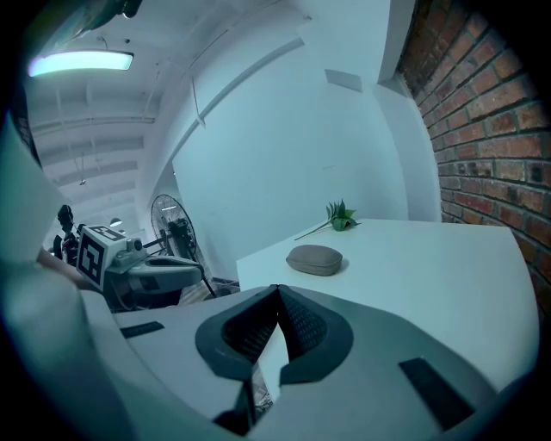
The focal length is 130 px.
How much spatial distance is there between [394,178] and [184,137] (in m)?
2.206

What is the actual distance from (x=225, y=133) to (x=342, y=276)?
1.386 meters

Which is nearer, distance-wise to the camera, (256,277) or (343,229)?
(256,277)

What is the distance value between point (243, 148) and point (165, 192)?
272.1cm

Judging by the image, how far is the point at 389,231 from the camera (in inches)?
14.44

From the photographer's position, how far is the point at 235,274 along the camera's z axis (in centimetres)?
161.2

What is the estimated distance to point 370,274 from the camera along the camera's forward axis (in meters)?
0.238

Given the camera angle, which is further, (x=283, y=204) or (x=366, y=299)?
(x=283, y=204)

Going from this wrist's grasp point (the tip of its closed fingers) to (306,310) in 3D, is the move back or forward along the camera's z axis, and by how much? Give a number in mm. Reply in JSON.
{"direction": "back", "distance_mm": 38}

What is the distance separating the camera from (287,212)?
0.988m

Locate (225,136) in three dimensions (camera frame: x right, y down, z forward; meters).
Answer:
(-0.500, -0.798, 1.061)

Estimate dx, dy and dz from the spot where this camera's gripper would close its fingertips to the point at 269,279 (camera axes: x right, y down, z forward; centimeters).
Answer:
(-1.6, 12.0, 25.4)

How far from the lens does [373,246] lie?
1.078 feet

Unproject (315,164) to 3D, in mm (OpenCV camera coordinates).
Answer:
(246, -369, 793)

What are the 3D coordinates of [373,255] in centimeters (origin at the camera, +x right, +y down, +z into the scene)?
(25.4, 9.3, 29.5)

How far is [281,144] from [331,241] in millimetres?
755

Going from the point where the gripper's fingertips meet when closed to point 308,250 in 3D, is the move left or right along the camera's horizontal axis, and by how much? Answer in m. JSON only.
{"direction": "right", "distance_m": 0.092}

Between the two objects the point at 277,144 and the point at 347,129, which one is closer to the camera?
the point at 347,129

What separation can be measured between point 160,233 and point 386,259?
4.307m

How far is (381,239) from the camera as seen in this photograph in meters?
0.347

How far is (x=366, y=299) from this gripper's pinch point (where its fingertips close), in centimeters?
20.5

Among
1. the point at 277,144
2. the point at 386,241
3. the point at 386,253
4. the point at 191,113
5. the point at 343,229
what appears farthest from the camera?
the point at 191,113

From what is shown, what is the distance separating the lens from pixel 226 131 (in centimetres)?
103.7

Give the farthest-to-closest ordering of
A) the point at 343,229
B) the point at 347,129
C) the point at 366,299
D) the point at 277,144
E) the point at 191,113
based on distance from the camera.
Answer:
1. the point at 191,113
2. the point at 277,144
3. the point at 347,129
4. the point at 343,229
5. the point at 366,299

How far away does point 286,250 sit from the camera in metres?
0.536

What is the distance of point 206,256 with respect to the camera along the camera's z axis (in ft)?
6.224

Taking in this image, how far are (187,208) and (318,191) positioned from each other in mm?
1908
